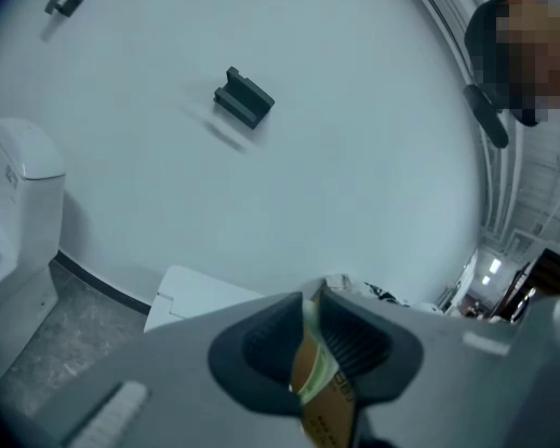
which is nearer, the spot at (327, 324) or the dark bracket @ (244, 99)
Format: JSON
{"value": "spot at (327, 324)"}
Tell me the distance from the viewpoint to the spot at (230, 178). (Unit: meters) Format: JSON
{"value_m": 0.583}
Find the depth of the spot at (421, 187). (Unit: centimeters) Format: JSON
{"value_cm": 81.7}
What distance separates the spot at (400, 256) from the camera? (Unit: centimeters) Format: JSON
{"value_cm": 101.6}
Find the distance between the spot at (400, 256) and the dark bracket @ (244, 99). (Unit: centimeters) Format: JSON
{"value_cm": 134.5}
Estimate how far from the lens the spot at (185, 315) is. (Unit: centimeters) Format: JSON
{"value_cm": 41.3}
